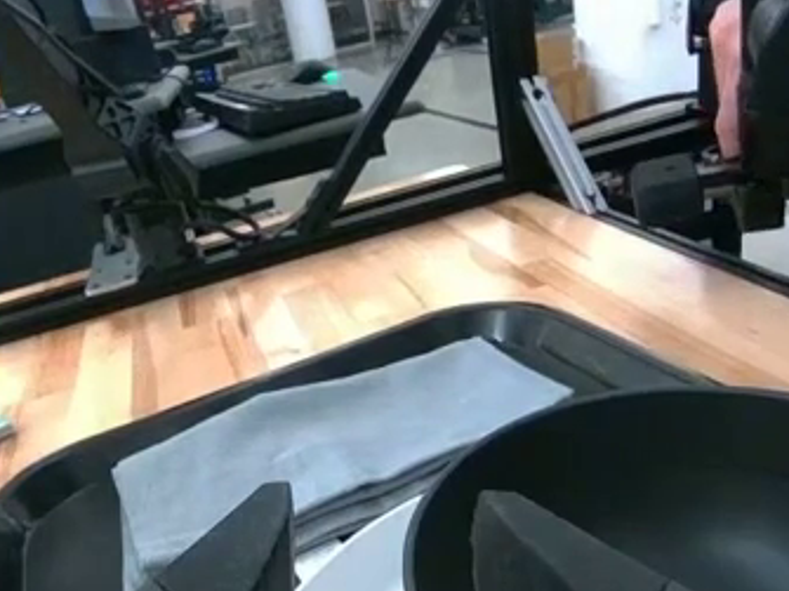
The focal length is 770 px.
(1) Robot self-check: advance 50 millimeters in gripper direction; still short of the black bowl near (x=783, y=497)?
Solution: Yes
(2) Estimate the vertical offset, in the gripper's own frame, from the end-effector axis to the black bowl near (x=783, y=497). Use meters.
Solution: You'd move 0.059 meters down.
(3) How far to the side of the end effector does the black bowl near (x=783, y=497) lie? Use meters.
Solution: 0.136 meters to the right, roughly.
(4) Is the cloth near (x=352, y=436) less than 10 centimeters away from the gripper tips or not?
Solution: No
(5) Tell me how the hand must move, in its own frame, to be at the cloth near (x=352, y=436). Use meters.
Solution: Go 0.008 meters to the right, 0.106 meters down and 0.267 meters forward.
